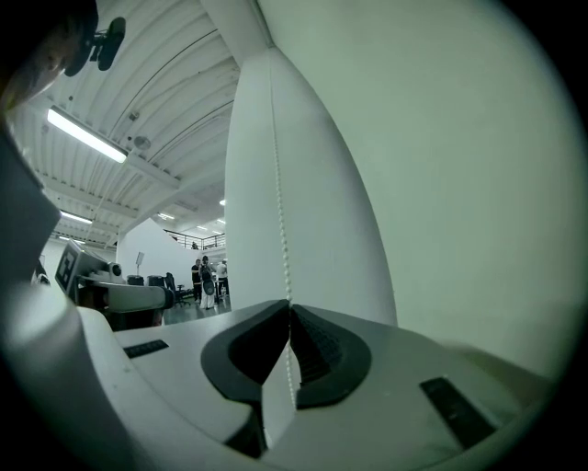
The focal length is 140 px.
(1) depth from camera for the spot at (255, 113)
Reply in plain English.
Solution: The depth at the spot at (255, 113) is 0.265 m.
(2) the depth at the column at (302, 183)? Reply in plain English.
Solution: The distance from the camera to the column at (302, 183) is 0.199 m.
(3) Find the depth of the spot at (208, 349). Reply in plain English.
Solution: The camera is separated from the spot at (208, 349) by 0.044 m.
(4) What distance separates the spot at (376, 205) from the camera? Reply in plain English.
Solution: Seen from the camera, the spot at (376, 205) lies at a depth of 0.148 m.
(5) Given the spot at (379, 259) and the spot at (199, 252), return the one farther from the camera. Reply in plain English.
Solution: Between the spot at (199, 252) and the spot at (379, 259), the one that lies farther from the camera is the spot at (199, 252).
